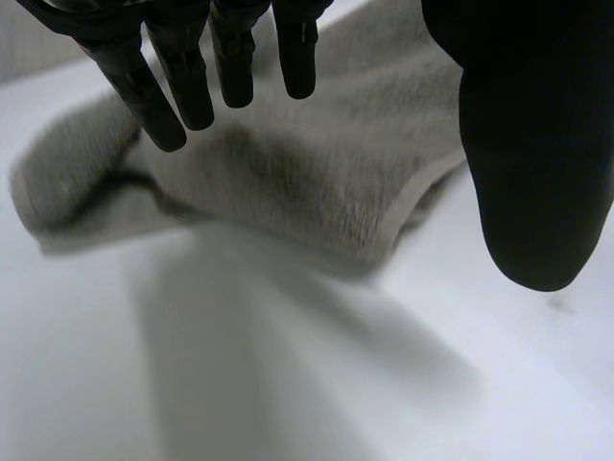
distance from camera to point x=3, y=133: 14.7 inches.
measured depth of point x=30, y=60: 20.9 inches.
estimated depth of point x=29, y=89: 19.0 inches.
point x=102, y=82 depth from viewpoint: 18.2 inches.
